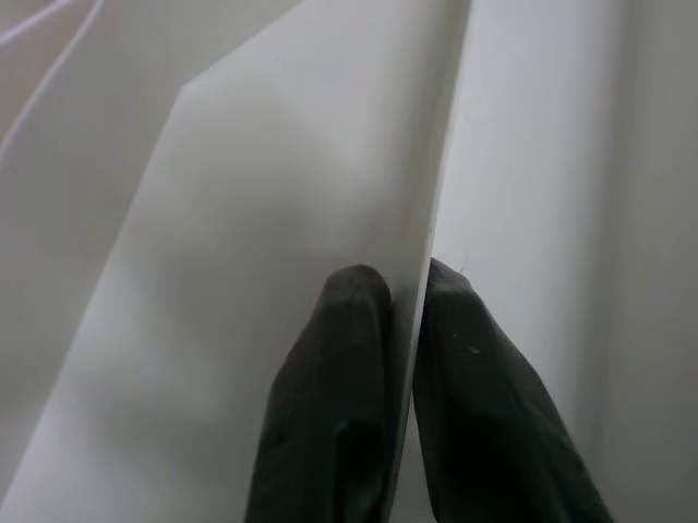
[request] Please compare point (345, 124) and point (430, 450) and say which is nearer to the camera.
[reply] point (430, 450)
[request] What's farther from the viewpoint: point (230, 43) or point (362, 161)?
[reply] point (230, 43)
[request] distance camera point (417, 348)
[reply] 0.072 m
